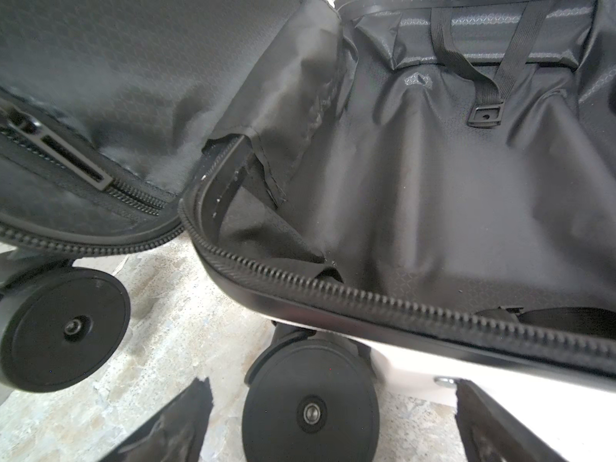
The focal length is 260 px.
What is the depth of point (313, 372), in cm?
11.0
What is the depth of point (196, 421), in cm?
8.1
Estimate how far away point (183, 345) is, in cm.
17.3
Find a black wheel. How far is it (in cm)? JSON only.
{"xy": [56, 324], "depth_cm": 12.3}
